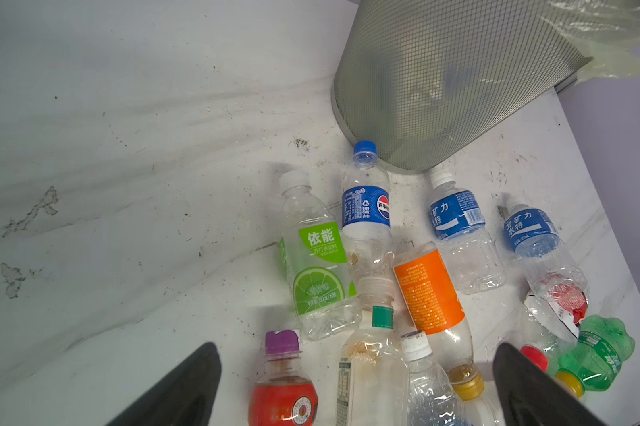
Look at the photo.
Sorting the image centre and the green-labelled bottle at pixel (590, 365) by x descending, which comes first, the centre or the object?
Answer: the object
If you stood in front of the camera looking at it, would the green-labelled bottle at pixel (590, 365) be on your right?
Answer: no
